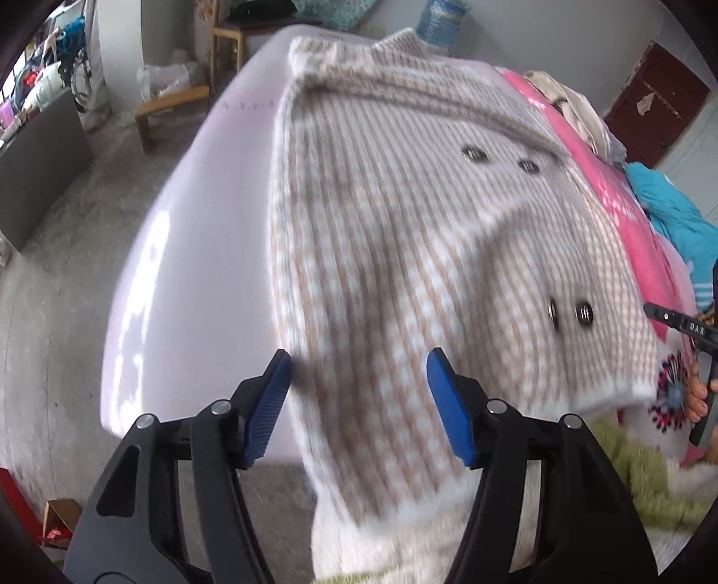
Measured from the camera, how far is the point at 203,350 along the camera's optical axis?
0.122 meters

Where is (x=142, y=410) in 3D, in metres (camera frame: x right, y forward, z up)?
(-0.118, 0.102, -0.067)

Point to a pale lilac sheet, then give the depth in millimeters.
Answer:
[202, 215], 151 millimeters

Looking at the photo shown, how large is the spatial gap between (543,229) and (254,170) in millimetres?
241

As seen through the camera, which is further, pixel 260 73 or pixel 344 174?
pixel 260 73

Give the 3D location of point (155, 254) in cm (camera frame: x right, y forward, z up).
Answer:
(-12.8, 13.6, 2.0)

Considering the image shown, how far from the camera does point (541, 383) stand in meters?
0.136

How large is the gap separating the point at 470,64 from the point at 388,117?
0.578 meters

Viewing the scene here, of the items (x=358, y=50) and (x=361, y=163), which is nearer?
(x=361, y=163)

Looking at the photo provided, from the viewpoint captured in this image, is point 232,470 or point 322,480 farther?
point 322,480

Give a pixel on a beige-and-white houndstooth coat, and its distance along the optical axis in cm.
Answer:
(404, 234), 16.5 cm

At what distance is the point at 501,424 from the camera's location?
6.5 cm

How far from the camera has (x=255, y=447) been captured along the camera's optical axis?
6.7cm

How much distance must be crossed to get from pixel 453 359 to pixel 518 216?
0.139 meters

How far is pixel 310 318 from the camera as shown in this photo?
0.407ft

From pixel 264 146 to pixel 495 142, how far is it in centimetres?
24.3

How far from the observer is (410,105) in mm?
252

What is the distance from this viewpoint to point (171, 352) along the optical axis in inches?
4.63

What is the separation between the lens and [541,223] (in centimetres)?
20.5
